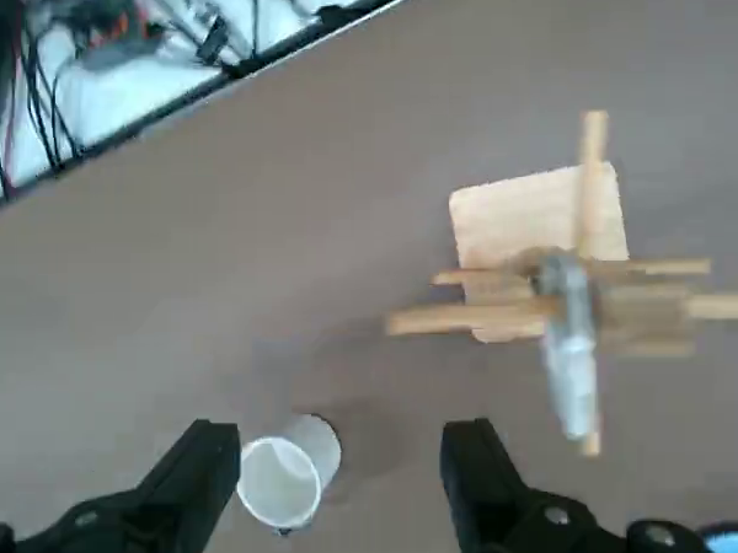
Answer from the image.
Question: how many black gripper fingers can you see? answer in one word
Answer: two

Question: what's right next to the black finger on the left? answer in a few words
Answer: a white cup

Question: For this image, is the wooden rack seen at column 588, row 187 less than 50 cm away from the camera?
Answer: Yes

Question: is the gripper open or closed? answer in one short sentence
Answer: the gripper is open.

